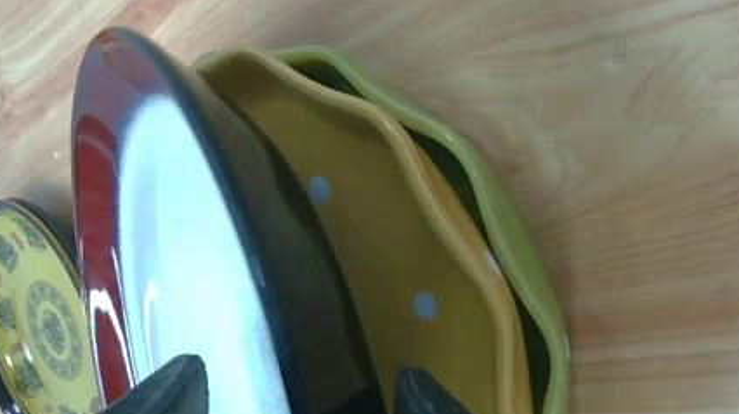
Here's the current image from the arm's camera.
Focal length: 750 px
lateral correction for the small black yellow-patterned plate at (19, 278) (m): left by 0.162
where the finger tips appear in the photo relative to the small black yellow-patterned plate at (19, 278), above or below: below
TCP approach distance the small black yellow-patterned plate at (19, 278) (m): 0.178
